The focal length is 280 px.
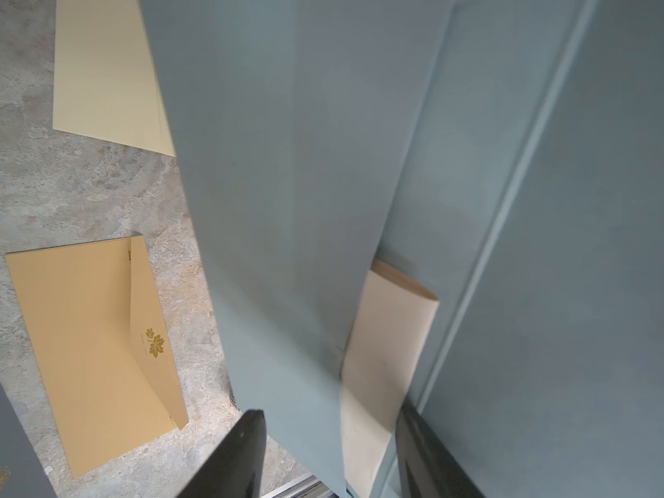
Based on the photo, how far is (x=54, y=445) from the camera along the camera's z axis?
264 millimetres

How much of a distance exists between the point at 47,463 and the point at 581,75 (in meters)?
0.44

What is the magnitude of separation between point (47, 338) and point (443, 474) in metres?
0.37

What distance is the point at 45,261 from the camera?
267mm

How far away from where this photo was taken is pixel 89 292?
0.933 ft

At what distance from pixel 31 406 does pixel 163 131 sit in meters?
0.29

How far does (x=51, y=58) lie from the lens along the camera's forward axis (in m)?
0.28

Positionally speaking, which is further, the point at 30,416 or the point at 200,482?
the point at 30,416

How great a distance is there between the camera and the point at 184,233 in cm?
34.0

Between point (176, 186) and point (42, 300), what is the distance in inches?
6.48

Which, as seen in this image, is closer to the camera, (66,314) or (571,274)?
(571,274)

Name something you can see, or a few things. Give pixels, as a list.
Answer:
- letter paper (381, 344)

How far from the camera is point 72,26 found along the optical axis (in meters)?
0.29

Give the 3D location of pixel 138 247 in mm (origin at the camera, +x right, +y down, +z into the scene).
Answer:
(-216, 0, 311)

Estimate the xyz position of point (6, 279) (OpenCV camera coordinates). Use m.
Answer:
(-0.298, 0.026, 0.251)

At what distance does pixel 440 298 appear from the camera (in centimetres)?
6.6

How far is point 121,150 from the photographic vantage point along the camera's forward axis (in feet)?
1.01
